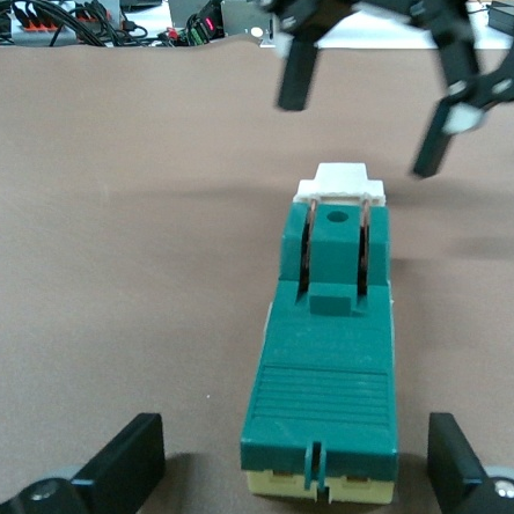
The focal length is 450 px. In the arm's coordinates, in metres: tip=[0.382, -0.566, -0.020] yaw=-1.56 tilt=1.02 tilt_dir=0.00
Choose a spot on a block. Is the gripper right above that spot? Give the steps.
Block: at (327, 357)
Spot straight below the gripper: (296, 439)
Error right in the picture ~ 0.011 m
Error up in the picture ~ 0.003 m
Picture right, in the arm's axes = (cos(yaw), sin(yaw)) = (cos(-1.56), sin(-1.56)) = (0.011, -1.000)
Picture up, in the arm's axes = (-sin(yaw), cos(yaw)) = (1.000, 0.011)
Move = error right * picture right + error up * picture up = 0.011 * (0.011, -1.000) + 0.003 * (1.000, 0.011) = (0.003, -0.011) m
Target = tip + move = (0.382, -0.566) + (0.003, -0.011) = (0.385, -0.577) m
Length of the move = sqrt(0.003**2 + (-0.011)**2) = 0.011 m
Lined up (within 0.02 m)? 0.011 < 0.02, so yes
